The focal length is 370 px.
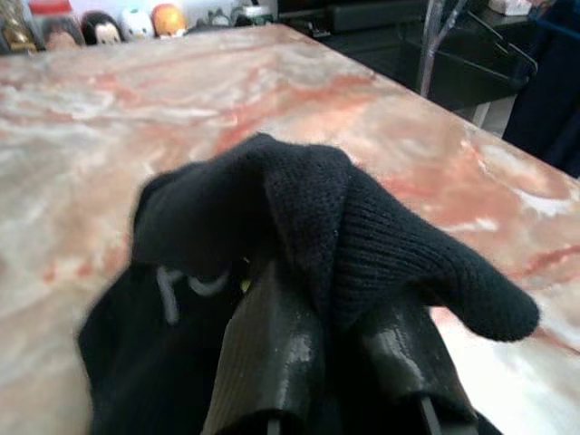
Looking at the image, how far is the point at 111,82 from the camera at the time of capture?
534mm

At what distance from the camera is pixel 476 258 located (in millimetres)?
66

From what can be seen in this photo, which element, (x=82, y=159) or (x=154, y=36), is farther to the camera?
(x=154, y=36)

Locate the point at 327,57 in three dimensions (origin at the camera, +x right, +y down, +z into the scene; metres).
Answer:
(0.056, -0.261, 0.595)

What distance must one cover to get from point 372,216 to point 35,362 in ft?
0.719

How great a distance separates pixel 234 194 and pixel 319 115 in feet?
1.182

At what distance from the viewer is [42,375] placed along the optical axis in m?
0.193

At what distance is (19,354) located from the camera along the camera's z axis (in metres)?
0.203

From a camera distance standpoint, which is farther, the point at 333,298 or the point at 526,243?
the point at 526,243

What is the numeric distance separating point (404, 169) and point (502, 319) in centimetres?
27.7

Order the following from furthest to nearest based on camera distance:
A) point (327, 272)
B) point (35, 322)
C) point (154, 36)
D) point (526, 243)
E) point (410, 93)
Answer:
point (154, 36) > point (410, 93) > point (526, 243) > point (35, 322) > point (327, 272)

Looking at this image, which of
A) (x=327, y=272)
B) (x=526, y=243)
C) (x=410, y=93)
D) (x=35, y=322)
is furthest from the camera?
(x=410, y=93)

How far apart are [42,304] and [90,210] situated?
0.305 ft

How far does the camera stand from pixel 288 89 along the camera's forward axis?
0.487 metres

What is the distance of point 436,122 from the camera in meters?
0.397

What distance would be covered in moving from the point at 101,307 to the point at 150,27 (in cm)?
118.1

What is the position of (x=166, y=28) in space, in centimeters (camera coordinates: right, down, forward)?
(-39.2, -58.9, 113.4)

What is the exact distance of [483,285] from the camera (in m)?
0.064

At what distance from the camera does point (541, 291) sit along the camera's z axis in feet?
0.730

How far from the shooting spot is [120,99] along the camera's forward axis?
0.483 metres

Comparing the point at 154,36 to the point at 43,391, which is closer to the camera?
the point at 43,391

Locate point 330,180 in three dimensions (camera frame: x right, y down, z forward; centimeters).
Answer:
(0.7, -0.7, 6.6)

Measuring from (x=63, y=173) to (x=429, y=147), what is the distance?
0.350 meters
